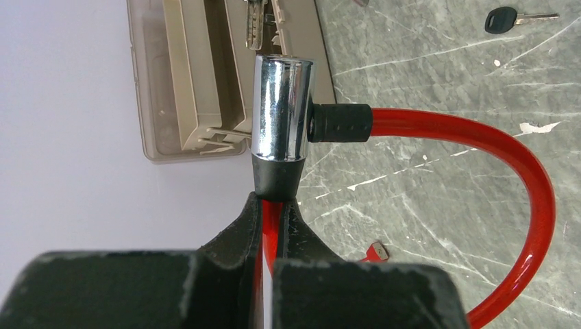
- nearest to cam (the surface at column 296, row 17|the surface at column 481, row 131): surface at column 481, row 131
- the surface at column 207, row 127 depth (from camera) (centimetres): 52.0
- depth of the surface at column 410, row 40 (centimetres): 42.1
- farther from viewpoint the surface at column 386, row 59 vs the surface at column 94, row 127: surface at column 94, row 127
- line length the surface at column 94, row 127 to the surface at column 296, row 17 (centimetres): 48.4
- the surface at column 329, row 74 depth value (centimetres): 57.0
